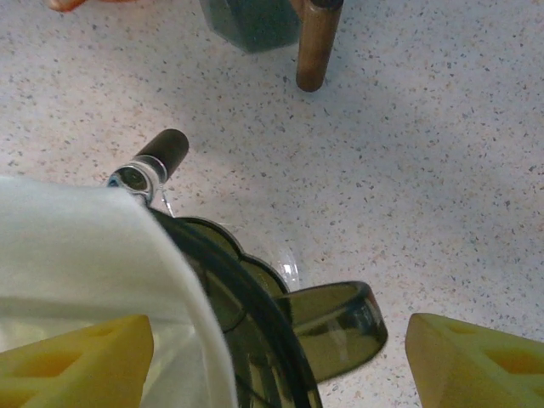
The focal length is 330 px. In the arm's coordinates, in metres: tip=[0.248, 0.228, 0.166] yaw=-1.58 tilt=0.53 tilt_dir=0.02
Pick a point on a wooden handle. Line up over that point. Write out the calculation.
Wooden handle: pixel (314, 52)
Where the gripper would land: (280, 268)
Gap right in the picture ≈ 0.021 m
Gap up in the picture ≈ 0.129 m
Picture right, in the arm's axes = (cos(yaw), sin(yaw)) = (cos(-1.58), sin(-1.58)) = (-0.009, -1.000)
Picture up, in the arm's axes = (-sin(yaw), cos(yaw)) = (1.000, -0.009)
Move = gap right × picture right + gap up × picture up = 0.021 × (-0.009, -1.000) + 0.129 × (1.000, -0.009) = (0.129, -0.022) m
Goal = tip + move = (0.248, 0.228) + (0.129, -0.022) = (0.377, 0.206) m
Distance to move = √(0.129² + (-0.022)²) = 0.131 m
Lined up already (within 0.02 m)? 0.131 ≥ 0.02, so no
